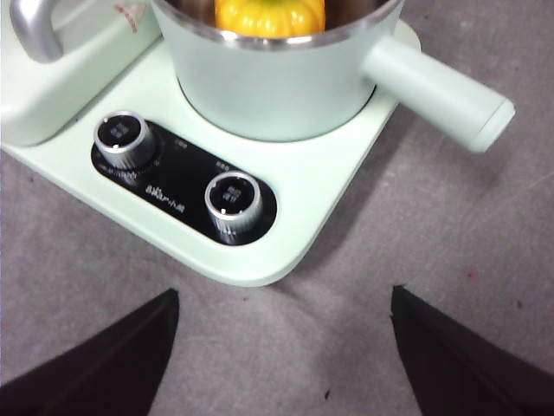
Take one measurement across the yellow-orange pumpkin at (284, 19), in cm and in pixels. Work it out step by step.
Actual span ≈ 7.4 cm
Edge pixels: (215, 19), (324, 19)
Span in pixels = 324 − 215 = 109 px
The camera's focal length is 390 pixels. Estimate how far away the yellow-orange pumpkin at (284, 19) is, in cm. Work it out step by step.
Depth = focal length × actual span ÷ span in pixels = 390 × 7.4 ÷ 109 = 26.5 cm
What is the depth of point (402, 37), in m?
0.311
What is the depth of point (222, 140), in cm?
27.1
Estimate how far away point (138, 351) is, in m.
0.095
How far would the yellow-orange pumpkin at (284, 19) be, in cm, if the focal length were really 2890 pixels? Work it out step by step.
Depth = focal length × actual span ÷ span in pixels = 2890 × 7.4 ÷ 109 = 196.2 cm
